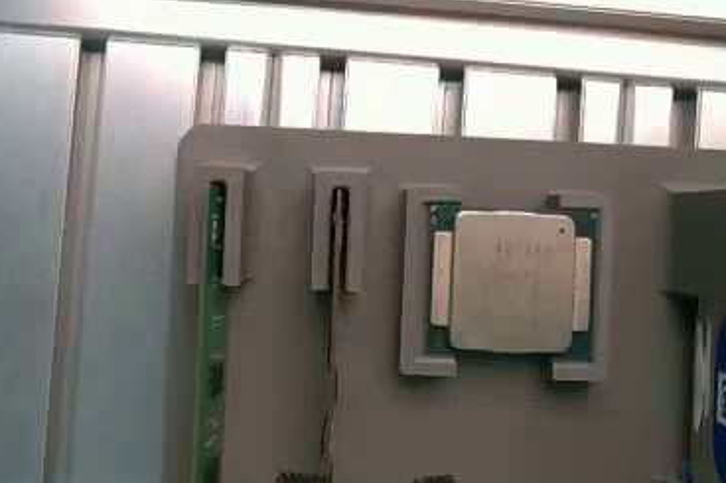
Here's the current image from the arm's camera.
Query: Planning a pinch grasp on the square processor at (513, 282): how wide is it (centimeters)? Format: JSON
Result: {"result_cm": 3.7}
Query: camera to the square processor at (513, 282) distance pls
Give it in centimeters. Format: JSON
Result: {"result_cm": 23.7}
